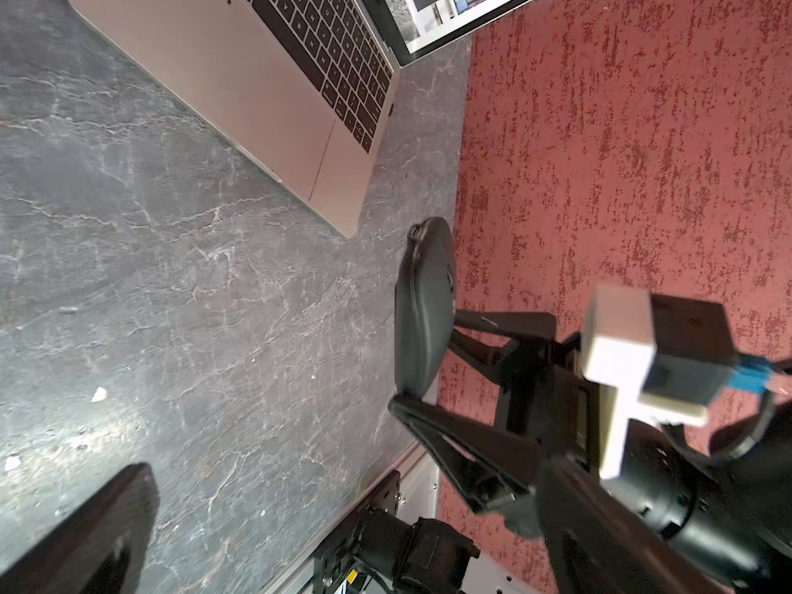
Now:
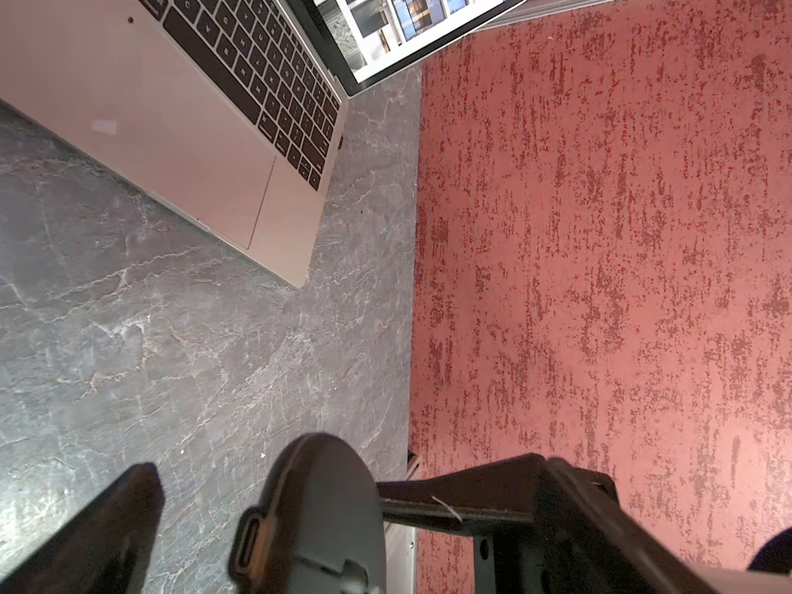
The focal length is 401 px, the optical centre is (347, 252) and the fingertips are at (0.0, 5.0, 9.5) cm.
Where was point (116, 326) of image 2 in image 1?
[210, 252]
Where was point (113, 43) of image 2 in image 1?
[218, 21]
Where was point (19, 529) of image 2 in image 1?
[147, 391]
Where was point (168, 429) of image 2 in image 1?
[244, 340]
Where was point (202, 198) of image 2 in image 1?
[276, 152]
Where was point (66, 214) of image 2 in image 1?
[179, 160]
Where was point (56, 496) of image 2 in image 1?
[169, 374]
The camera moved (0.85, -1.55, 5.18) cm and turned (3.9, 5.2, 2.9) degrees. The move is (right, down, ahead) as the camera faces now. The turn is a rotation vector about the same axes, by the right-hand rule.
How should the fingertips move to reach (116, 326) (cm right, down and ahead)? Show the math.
Same point in image 1: (210, 252)
Lens distortion: small
With the camera's turn undone = (210, 252) rotated by (-3.9, -5.2, -2.9) degrees = (168, 288)
Shift in x = 168 - 116 = 52 px
Pixels from centre = 168 - 347 = -179 px
Depth = (focal length · move right - pixels from centre · move ahead) / shift = (401 · 0.85 - (-179) · 5.18) / 52 = (340.85 - (-927.22)) / 52 = 1268.07 / 52 = 24.4 cm
Right of the camera ≈ -14.1 cm
Down from the camera ≈ 4.2 cm
From the fingertips = (right, down, depth) - fingertips = (-14.1, 4.2, 24.4) - (0.0, 5.0, 9.5) = (-14.1, -0.8, 14.9) cm
Between the fingers? no
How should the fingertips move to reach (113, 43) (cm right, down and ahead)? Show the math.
Same point in image 1: (218, 21)
Lens distortion: small
With the camera's turn undone = (218, 21) rotated by (-3.9, -5.2, -2.9) degrees = (171, 56)
Shift in x = 171 - 113 = 58 px
Pixels from centre = 171 - 347 = -176 px
Depth = (focal length · move right - pixels from centre · move ahead) / shift = (401 · 0.85 - (-176) · 5.18) / 58 = (340.85 - (-911.68)) / 58 = 1252.53 / 58 = 21.6 cm
Right of the camera ≈ -12.7 cm
Down from the camera ≈ -10.6 cm
From the fingertips = (right, down, depth) - fingertips = (-12.7, -10.6, 21.6) - (0.0, 5.0, 9.5) = (-12.7, -15.6, 12.1) cm
Between the fingers? no
